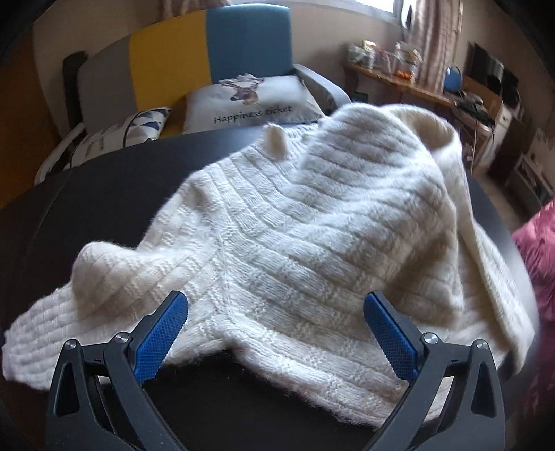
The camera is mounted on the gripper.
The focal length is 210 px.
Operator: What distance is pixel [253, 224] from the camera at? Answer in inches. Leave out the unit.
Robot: 7.7
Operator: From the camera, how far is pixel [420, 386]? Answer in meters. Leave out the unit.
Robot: 0.040
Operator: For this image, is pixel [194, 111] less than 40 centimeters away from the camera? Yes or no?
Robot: No
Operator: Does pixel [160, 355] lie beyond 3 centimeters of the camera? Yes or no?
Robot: Yes
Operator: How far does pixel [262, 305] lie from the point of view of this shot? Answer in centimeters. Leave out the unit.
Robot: 15.9
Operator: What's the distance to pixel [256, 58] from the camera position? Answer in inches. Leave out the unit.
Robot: 27.8
